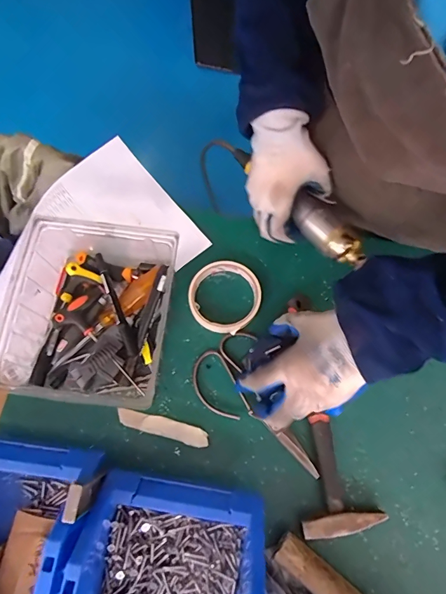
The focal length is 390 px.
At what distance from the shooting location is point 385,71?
9.00 inches

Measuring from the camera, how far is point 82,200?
52.9 cm

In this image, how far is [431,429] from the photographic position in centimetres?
44.7

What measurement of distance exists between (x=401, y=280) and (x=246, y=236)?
221 mm

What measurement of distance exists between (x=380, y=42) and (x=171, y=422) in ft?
1.28

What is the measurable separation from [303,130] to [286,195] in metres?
0.07

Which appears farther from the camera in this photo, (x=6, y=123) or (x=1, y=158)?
(x=6, y=123)

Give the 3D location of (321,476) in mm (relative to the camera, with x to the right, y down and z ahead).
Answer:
(108, 196, 422)

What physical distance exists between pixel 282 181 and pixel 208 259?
0.14m

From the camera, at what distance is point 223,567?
36.8cm

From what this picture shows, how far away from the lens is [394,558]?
16.03 inches

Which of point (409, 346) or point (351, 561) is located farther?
point (351, 561)

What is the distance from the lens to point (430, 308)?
32.0 centimetres

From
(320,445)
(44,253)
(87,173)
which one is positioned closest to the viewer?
(320,445)

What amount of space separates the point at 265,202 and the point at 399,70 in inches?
9.06

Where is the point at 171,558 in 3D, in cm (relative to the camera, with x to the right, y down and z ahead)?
(-5.0, 25.6, 37.8)

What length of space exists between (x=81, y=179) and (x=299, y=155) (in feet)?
0.99

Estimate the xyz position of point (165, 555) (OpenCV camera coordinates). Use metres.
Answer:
(-0.056, 0.254, 0.378)

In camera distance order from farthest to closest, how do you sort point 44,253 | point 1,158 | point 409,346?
point 1,158, point 44,253, point 409,346

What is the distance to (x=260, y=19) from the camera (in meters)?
0.39

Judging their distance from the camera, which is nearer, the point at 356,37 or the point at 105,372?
the point at 356,37

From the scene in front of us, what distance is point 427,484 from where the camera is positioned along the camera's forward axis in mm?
430

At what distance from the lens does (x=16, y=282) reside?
15.69 inches
